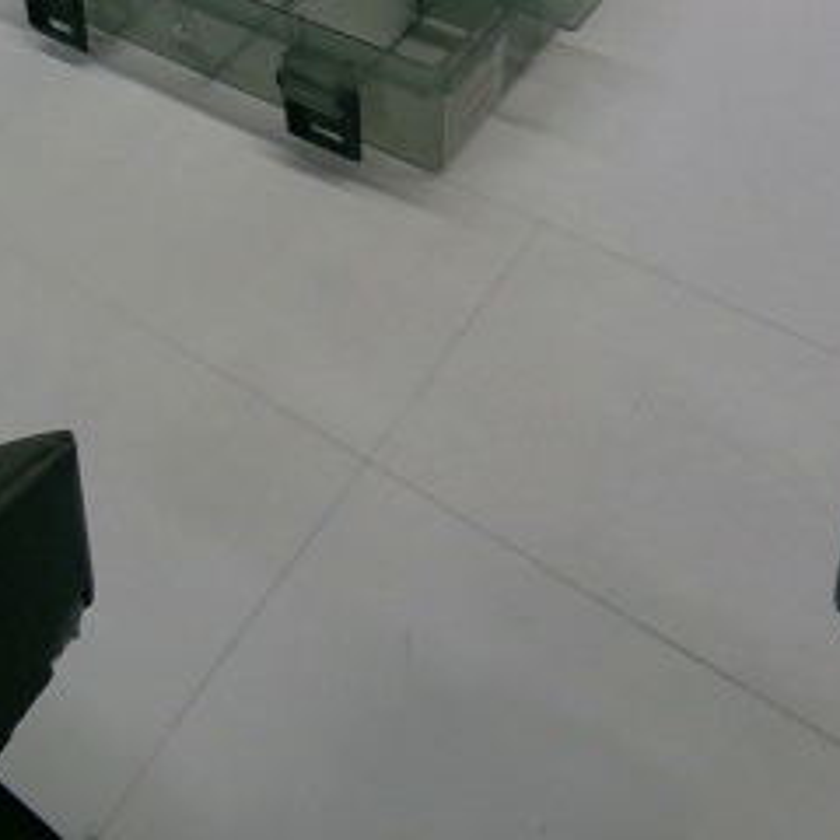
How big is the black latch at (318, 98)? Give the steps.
Physical span ~ 2.8 cm
Edges: (316, 52), (322, 146)
Span in the image = sqrt((322 - 316)**2 + (146 - 52)**2) = 94 px
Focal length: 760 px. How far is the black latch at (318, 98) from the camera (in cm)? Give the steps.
Depth = focal length * physical span / span in the image = 760 * 2.8 / 94 = 22.6 cm
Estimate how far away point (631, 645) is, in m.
0.174
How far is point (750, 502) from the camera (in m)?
0.188
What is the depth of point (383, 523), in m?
0.191
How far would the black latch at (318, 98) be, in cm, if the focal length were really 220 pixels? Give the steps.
Depth = focal length * physical span / span in the image = 220 * 2.8 / 94 = 6.6 cm
